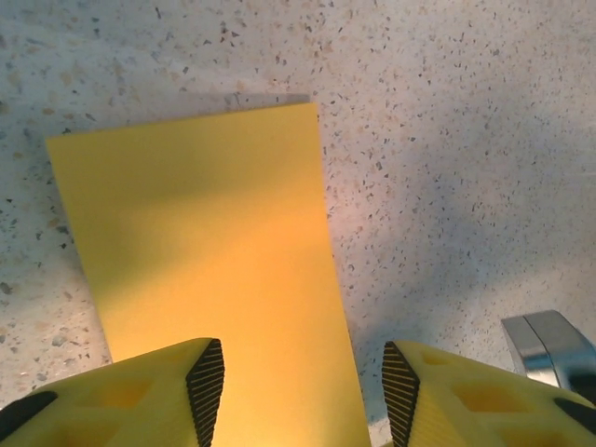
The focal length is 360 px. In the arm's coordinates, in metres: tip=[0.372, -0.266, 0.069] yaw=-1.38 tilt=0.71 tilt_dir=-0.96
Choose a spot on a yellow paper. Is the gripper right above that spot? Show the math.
Yellow paper: at (205, 261)
Going straight down, the gripper lands at: (211, 289)
Gap right in the picture ≈ -0.002 m
Gap up in the picture ≈ 0.012 m
Picture right, in the arm's axes = (cos(yaw), sin(yaw)) = (cos(-1.38), sin(-1.38)) = (0.190, -0.982)
Picture up, in the arm's axes = (-sin(yaw), cos(yaw)) = (0.982, 0.190)
Move = gap right × picture right + gap up × picture up = -0.002 × (0.190, -0.982) + 0.012 × (0.982, 0.190) = (0.011, 0.004) m
New position = tip + move = (0.372, -0.266) + (0.011, 0.004) = (0.383, -0.262) m
Distance to move = √(0.011² + 0.004²) = 0.012 m
Lined up (within 0.02 m)? 0.012 < 0.02, so yes
